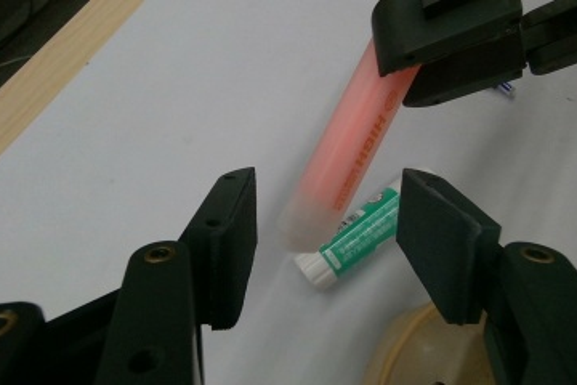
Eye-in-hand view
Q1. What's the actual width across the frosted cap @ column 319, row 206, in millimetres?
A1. About 20 mm across.

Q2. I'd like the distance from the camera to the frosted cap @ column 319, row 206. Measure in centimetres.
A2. 12.1 cm.

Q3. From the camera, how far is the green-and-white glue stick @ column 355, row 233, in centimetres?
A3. 19.5 cm or so.

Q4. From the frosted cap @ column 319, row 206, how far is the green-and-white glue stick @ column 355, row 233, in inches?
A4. roughly 3.1 in

